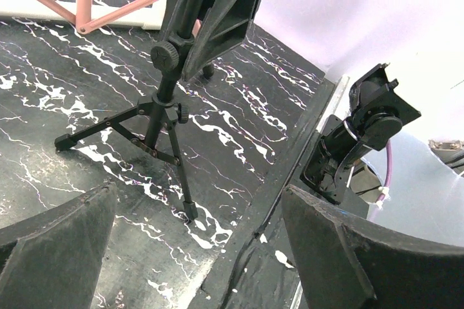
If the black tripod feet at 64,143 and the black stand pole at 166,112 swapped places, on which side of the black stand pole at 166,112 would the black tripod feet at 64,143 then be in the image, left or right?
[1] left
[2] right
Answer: 2
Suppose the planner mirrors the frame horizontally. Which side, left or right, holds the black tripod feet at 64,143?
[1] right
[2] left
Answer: 1
